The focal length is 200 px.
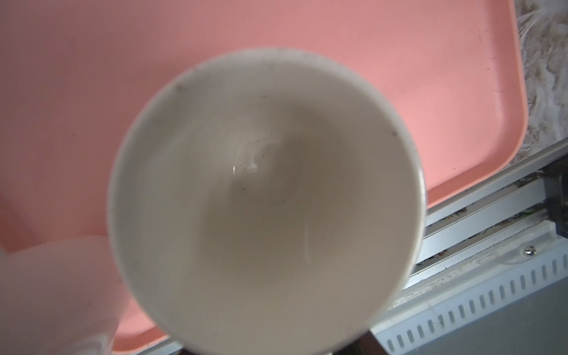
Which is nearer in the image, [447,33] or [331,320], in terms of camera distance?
[331,320]

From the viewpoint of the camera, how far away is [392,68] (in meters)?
0.144

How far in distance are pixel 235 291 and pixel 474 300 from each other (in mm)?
250

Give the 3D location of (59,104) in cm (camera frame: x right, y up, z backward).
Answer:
(-14.8, 5.2, -13.4)

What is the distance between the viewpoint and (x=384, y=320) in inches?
7.67

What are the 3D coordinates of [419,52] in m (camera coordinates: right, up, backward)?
(0.100, 0.091, -0.143)

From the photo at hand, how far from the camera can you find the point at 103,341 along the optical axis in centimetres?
11.6

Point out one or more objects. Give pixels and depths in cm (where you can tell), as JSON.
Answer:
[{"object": "cup", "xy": [264, 197]}, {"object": "tray", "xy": [430, 77], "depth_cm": 14.7}]

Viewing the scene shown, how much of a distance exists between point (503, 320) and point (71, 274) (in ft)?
1.219

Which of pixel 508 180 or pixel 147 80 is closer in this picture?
pixel 147 80

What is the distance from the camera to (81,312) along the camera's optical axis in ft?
0.341

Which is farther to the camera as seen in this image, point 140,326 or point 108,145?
point 140,326

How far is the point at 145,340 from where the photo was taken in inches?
6.70

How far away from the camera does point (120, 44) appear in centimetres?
12.9

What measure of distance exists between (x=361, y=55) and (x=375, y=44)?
1.1 cm

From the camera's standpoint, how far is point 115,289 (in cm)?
12.8

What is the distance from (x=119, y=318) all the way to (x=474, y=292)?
0.304 metres

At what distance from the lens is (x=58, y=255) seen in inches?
4.61
